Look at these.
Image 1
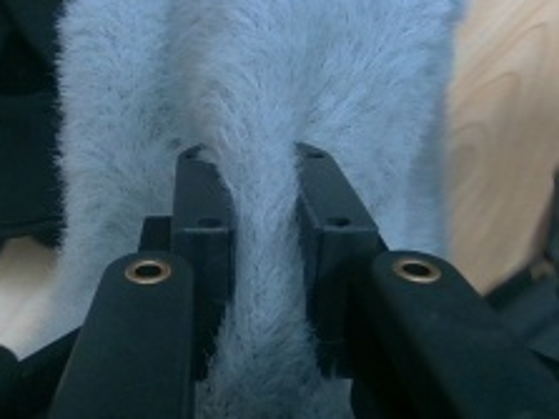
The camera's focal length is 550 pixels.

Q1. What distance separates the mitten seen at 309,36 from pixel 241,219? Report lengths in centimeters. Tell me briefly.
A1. Roughly 4.8 centimeters.

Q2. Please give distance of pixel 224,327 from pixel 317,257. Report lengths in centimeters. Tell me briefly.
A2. approx 2.0 centimeters

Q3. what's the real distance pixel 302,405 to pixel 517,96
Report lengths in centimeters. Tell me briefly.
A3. Looks like 20.6 centimeters.

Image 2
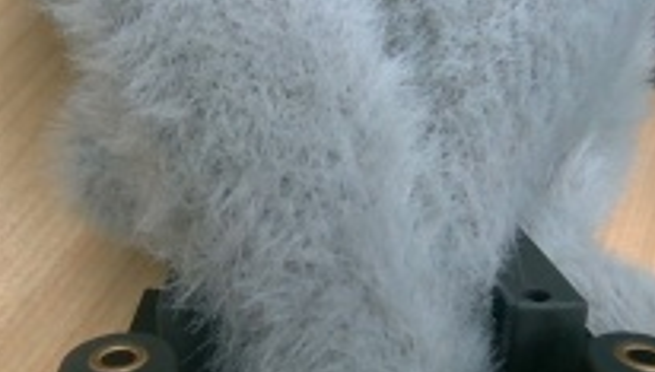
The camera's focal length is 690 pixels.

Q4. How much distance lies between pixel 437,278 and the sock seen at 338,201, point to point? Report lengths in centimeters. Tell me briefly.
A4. I get 1.5 centimeters.

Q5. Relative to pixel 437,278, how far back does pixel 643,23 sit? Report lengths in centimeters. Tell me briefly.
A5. My estimate is 2.1 centimeters.

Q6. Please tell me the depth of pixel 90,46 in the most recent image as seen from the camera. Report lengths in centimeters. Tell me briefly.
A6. About 8.1 centimeters from the camera.

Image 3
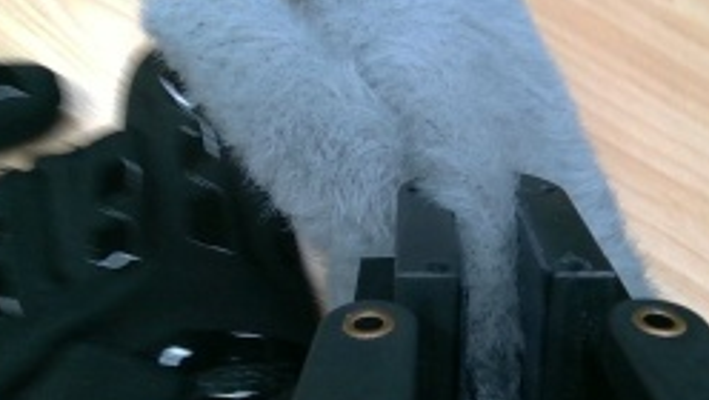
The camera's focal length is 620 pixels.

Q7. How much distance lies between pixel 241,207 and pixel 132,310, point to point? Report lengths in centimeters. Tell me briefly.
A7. My estimate is 3.9 centimeters.

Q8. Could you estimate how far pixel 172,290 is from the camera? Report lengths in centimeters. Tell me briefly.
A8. That's 16.9 centimeters.

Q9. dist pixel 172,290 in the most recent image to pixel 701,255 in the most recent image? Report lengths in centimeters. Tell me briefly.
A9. Straight line: 16.5 centimeters.

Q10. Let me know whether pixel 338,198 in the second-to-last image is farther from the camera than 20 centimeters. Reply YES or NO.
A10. NO

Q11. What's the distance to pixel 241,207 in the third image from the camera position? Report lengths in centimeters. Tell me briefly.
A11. The camera is 18.2 centimeters from pixel 241,207 in the third image.

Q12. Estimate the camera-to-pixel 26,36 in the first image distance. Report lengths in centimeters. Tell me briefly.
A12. Close to 17.6 centimeters.

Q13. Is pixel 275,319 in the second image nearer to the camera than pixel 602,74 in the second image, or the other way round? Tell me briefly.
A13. Pixel 275,319 in the second image is nearer the lens.

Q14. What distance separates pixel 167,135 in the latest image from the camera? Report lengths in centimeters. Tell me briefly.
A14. It's roughly 19.0 centimeters from the lens.

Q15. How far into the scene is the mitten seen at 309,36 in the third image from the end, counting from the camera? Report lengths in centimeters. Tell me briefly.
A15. The depth is 12.1 centimeters.

